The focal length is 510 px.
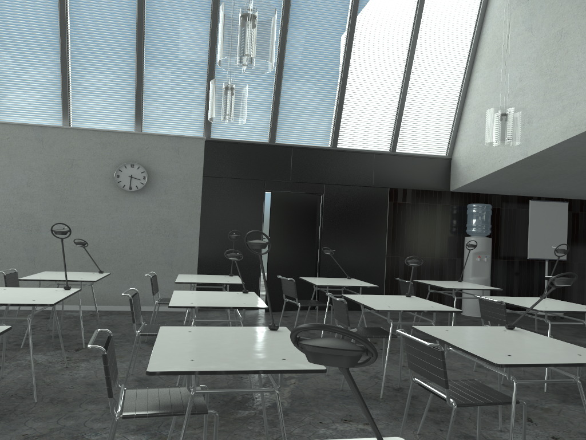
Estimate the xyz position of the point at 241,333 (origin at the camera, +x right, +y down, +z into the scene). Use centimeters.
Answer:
(-27, 60, 268)

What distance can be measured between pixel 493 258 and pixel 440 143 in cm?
211

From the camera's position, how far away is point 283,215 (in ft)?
25.1

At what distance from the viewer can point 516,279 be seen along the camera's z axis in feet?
28.2

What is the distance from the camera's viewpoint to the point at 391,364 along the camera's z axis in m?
4.76

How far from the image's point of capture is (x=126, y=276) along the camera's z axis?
7.14 meters

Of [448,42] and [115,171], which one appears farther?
[448,42]

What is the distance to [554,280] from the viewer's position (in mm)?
2689

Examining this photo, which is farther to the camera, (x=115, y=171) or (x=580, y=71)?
(x=115, y=171)

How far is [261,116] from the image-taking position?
7.66 metres

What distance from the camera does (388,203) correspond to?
8.16 meters

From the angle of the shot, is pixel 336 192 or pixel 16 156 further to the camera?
pixel 336 192

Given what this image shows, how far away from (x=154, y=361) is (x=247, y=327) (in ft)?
2.77

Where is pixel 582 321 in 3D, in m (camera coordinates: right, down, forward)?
(2.46, 0.86, 4.31)

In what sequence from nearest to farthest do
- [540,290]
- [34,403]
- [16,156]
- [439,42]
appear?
1. [34,403]
2. [16,156]
3. [439,42]
4. [540,290]

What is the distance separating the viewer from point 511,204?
28.2 ft

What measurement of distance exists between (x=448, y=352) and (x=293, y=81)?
551cm

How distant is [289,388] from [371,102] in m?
5.24

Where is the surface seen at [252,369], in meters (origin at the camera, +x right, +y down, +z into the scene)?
(-0.16, 0.59, 1.99)

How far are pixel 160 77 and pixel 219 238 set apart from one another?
2.46 m

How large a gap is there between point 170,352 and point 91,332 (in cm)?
389

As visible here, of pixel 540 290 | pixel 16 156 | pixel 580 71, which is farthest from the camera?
pixel 540 290

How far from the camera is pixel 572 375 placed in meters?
2.49
